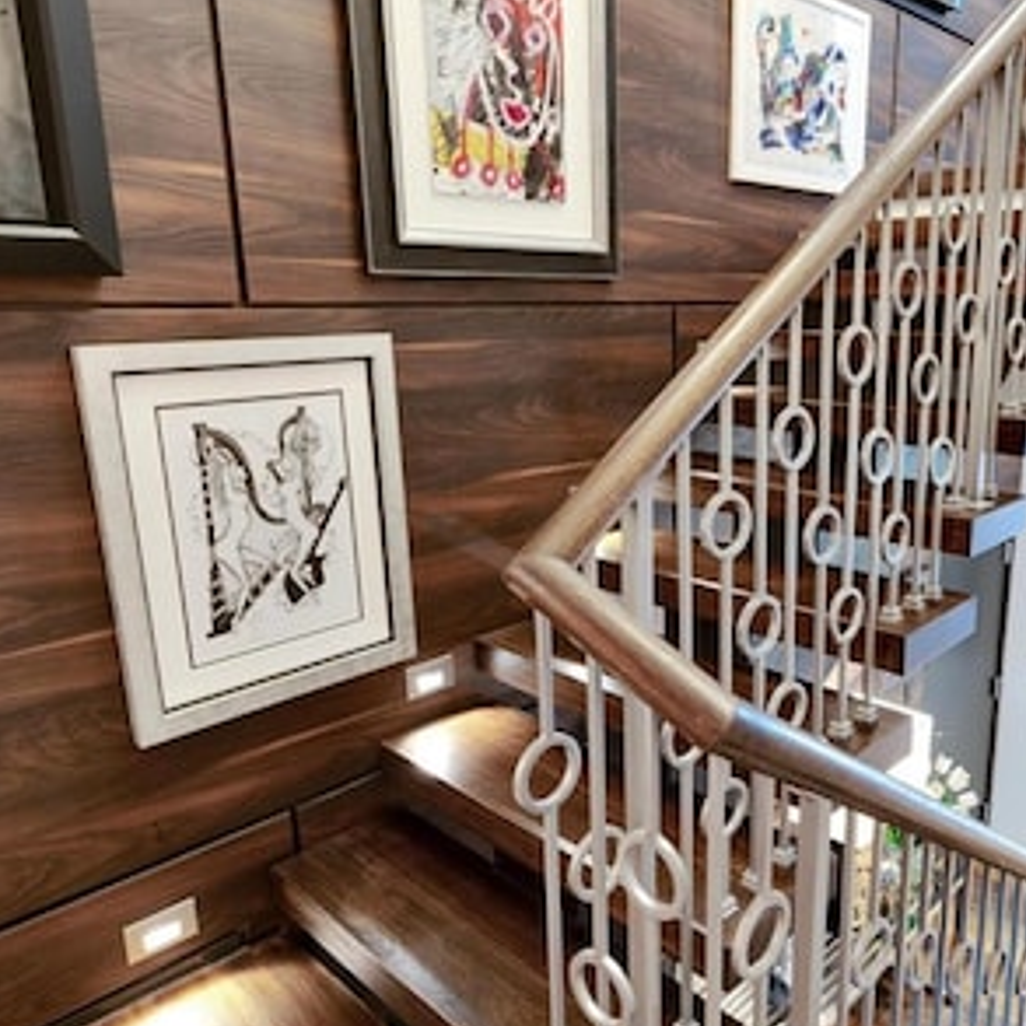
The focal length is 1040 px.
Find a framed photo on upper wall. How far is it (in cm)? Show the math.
Pixel: (246, 520)
Endpoints: (239, 337), (250, 712)
Apparent span = √((250 - 239)² + (712 - 337)²) = 375 px
Actual span ≈ 74.0 cm
Distance = focal length × actual span / apparent span = 1040 × 74.0 / 375 = 205.2 cm
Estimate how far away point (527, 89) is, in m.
2.378
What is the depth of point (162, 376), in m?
1.925
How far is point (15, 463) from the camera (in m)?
1.824
